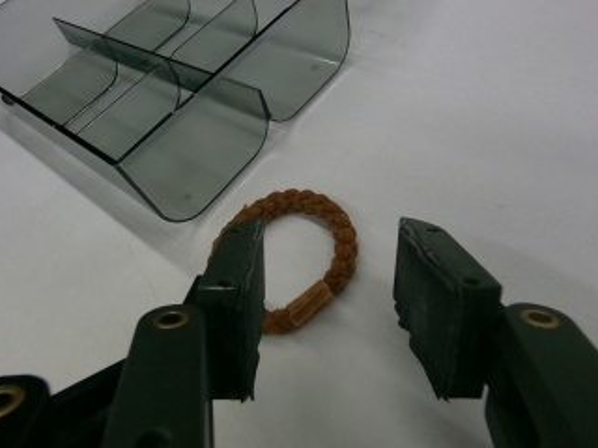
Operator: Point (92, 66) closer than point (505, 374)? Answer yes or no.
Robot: No.
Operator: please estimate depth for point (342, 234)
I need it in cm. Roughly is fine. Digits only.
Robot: 14
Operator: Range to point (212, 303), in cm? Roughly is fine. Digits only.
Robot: 7
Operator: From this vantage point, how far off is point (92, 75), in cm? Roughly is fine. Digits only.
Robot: 24
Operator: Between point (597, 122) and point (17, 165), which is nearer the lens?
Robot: point (597, 122)
